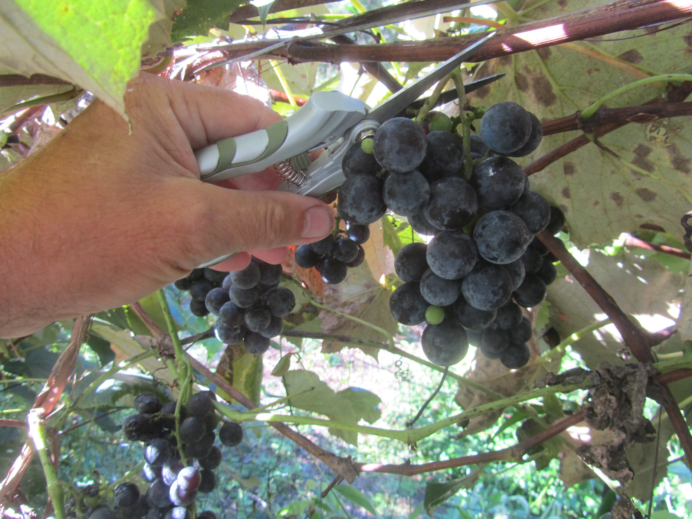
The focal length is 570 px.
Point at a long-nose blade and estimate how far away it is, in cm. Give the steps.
Pixel: (422, 84)
Opposite edges: (367, 118), (494, 33)
Size in the image = sqrt((494 - 367)^2 + (118 - 33)^2) = 153 px
Physical size ≈ 6.8 cm
Distance = focal length * physical size / size in the image = 570 * 6.8 / 153 = 25.3 cm
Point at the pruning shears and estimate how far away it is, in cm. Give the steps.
Pixel: (321, 132)
Opposite edges: (203, 180), (504, 74)
Size in the image = sqrt((504 - 203)^2 + (180 - 74)^2) = 319 px
Physical size ≈ 15.0 cm
Distance = focal length * physical size / size in the image = 570 * 15.0 / 319 = 26.8 cm
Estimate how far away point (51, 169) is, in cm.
25.3
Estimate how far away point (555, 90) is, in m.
0.354
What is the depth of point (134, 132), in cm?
25.4
